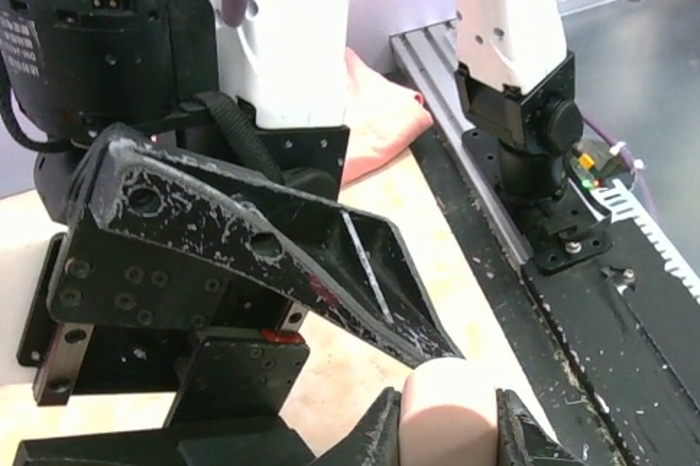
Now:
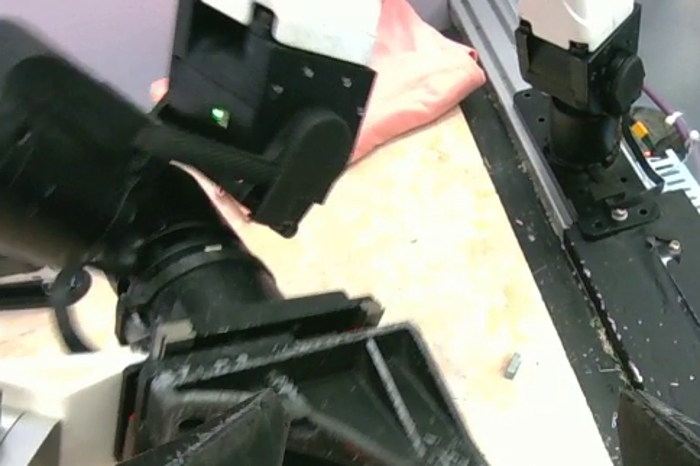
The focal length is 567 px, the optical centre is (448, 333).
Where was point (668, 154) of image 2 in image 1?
[615, 183]
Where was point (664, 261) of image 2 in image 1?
[620, 290]
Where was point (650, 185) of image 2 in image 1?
[599, 217]
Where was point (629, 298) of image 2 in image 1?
[590, 330]
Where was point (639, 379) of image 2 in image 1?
[606, 410]
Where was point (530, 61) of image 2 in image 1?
[470, 102]
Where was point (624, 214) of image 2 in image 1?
[577, 247]
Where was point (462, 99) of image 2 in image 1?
[411, 141]
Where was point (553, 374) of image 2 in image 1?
hidden
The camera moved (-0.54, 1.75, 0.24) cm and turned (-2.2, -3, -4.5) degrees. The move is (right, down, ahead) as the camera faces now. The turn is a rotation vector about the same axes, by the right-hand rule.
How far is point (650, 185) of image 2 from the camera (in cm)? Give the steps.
Same point in image 1: (599, 217)
Lens distortion: small
Corrected for the turn = (599, 217) rotated by (2.2, 3, 4.5) degrees = (642, 206)
Disparity in y = 206 - 185 = 21 px
Pixels from centre = 206 - 333 = -127 px
Depth = (focal length * move down - pixels from centre * move ahead) / disparity = (567 * 1.75 - (-127) * 0.24) / 21 = (992.25 - (-30.48)) / 21 = 1022.73 / 21 = 48.7 cm
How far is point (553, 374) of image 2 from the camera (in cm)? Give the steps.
Same point in image 1: hidden, so can't triangulate
Estimated depth ~ 42.3 cm
